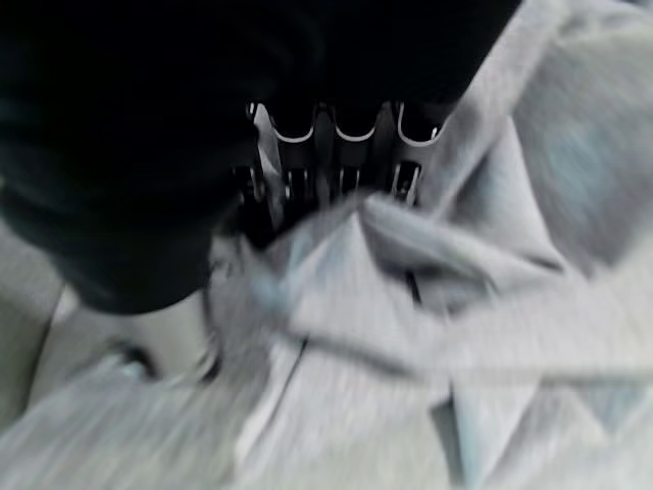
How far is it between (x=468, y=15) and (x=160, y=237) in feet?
0.261

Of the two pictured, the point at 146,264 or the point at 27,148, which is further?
the point at 146,264

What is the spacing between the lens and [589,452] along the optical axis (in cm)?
10.6

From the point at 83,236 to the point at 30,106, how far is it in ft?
0.078

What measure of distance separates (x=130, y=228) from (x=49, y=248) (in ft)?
0.054

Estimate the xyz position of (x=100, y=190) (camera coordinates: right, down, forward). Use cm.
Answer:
(-3.7, -1.2, 5.6)

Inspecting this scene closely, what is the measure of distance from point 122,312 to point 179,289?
19mm

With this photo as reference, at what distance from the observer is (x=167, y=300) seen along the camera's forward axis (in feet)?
0.337

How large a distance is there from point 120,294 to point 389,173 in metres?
0.093

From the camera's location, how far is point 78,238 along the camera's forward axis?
6.4 cm

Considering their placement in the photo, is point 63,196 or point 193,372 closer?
point 63,196

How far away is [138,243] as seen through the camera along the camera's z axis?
0.260 feet

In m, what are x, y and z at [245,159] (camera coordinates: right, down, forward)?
(-0.016, -0.024, 0.078)

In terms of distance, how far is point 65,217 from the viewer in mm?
60

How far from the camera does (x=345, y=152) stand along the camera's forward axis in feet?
0.356

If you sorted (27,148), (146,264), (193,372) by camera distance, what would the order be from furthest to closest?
(193,372) > (146,264) > (27,148)

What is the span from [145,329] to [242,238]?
53 mm

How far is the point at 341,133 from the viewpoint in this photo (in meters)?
0.103

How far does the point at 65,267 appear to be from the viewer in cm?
8.2

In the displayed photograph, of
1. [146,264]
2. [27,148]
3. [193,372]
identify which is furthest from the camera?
[193,372]

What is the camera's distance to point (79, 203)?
57mm

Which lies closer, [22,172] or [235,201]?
[22,172]

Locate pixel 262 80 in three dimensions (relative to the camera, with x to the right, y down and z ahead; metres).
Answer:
(-0.009, -0.034, 0.061)
